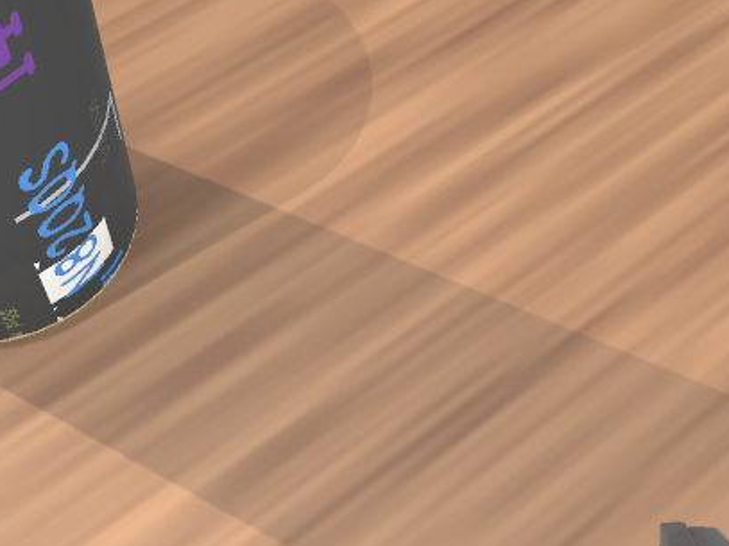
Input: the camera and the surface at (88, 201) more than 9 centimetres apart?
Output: Yes.
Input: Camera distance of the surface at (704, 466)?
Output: 21.0 centimetres.
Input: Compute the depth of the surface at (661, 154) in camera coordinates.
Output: 24.2 centimetres.
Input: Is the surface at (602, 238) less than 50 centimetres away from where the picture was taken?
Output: Yes.
